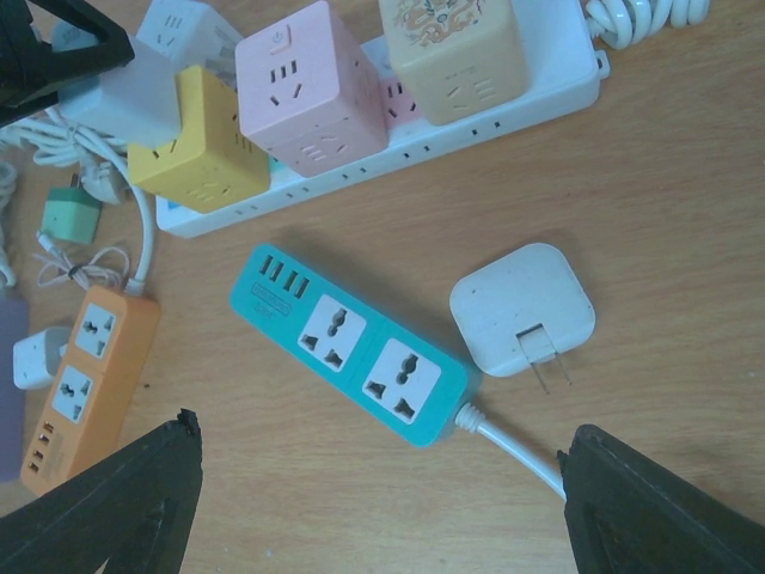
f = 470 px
If this image were projected onto a see-through screen, is the plug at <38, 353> on the left or right for viewers on the projector's side? left
Suppose the right side of the image were blacked out. Would the plug be hidden? no
Does a band rising from the image's bottom edge touch the plug before it touches the yellow cube at <208, 170>? yes
Scanning sideways across the image, starting from which edge, right or left, would the yellow cube at <208, 170> turn up later? right
